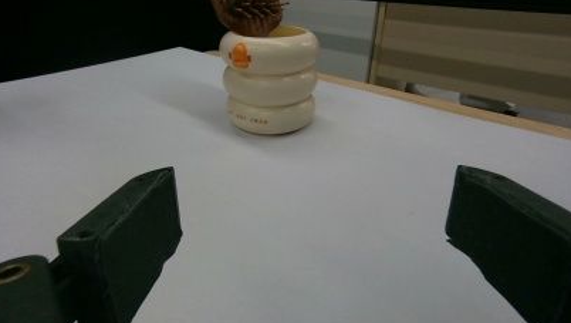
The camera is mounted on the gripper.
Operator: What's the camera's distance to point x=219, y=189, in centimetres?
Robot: Approx. 25.7 centimetres.
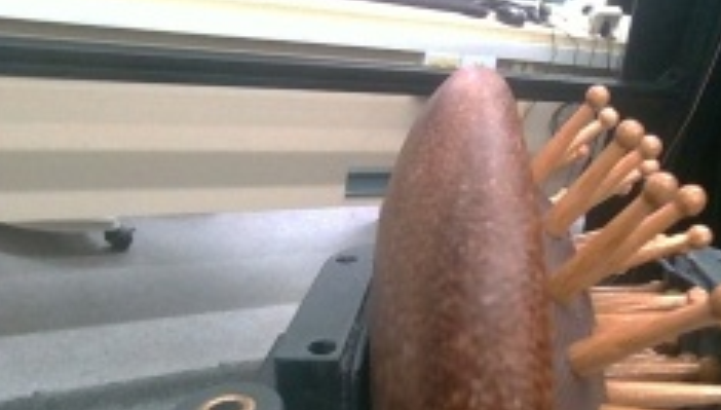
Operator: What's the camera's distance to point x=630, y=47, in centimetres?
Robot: Approx. 124.9 centimetres.
